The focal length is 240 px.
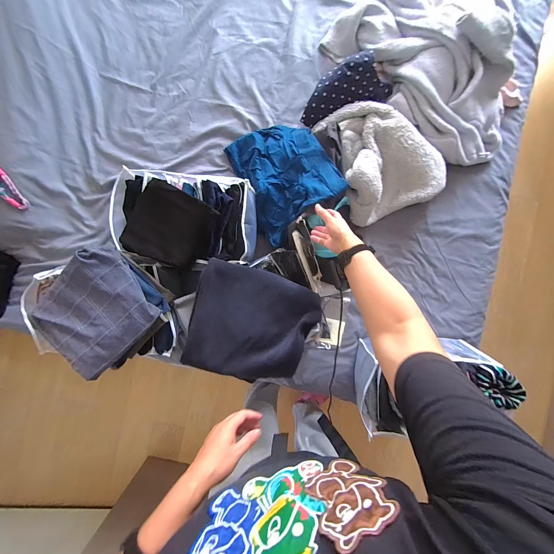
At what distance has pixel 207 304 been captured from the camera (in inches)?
21.30

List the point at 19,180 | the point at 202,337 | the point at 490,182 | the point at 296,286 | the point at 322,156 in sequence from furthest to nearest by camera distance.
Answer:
the point at 490,182 > the point at 19,180 > the point at 322,156 > the point at 296,286 > the point at 202,337

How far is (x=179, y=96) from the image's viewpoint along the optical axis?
0.89 m

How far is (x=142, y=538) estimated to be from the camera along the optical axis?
32.3 cm

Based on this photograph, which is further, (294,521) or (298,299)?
(298,299)

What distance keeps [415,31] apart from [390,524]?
4.053 ft

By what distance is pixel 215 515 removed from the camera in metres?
0.27

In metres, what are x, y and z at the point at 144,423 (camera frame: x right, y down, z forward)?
(-0.777, 0.858, 1.409)

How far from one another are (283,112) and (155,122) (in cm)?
47.2

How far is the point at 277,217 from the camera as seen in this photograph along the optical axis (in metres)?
0.79

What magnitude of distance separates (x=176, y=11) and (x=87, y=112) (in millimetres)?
520

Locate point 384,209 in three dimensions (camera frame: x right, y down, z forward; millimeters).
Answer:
(371, -232, 829)

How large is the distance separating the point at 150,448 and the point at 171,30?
6.697 ft

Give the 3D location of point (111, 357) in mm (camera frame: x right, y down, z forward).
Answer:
(-423, 208, 616)

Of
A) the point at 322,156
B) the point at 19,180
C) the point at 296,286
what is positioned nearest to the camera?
the point at 296,286

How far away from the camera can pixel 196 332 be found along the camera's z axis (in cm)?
52.6

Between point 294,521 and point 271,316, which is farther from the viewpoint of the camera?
point 271,316

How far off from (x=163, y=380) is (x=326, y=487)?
1.35 meters

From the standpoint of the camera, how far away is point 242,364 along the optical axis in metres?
0.54

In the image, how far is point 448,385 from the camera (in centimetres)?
25.0

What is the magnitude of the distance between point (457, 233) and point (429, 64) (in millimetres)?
568

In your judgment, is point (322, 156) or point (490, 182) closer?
point (322, 156)

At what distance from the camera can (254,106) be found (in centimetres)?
88.0
